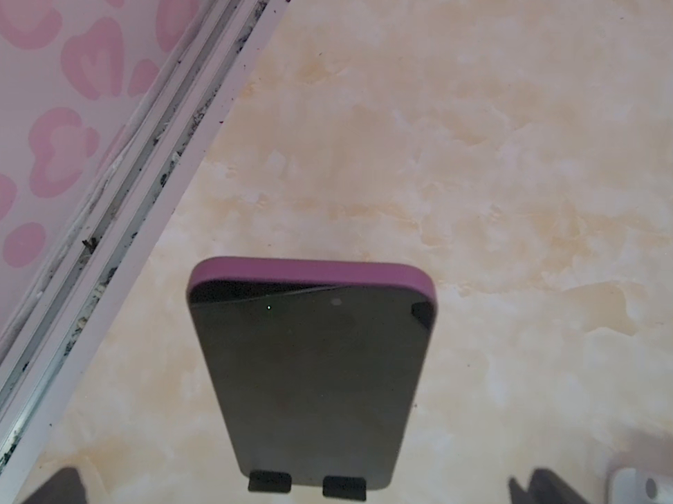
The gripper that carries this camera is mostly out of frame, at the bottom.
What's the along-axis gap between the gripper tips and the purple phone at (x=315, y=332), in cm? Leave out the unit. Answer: 5
